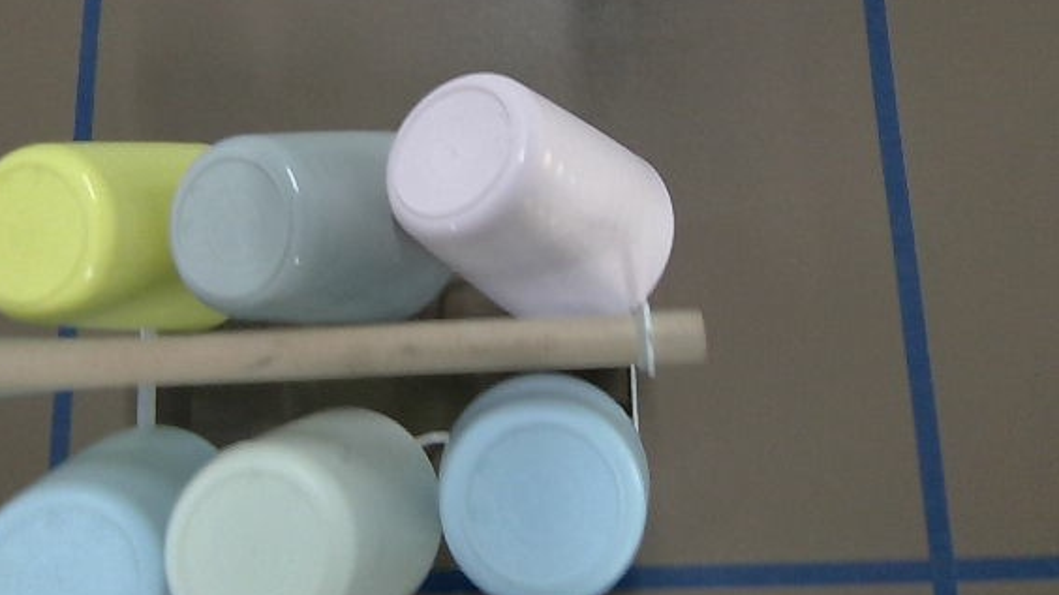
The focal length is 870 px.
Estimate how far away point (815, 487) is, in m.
0.379
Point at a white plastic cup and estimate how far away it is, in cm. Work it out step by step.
Location: (545, 213)
Opposite edges: (404, 121), (652, 286)
Apparent size = √((652 - 404)² + (286 - 121)²) = 298 px
Real size ≈ 9.7 cm
Distance from the camera = focal length · real size / apparent size = 870 · 9.7 / 298 = 28.3 cm
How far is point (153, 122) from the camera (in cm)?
44.6
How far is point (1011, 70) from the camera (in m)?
0.406
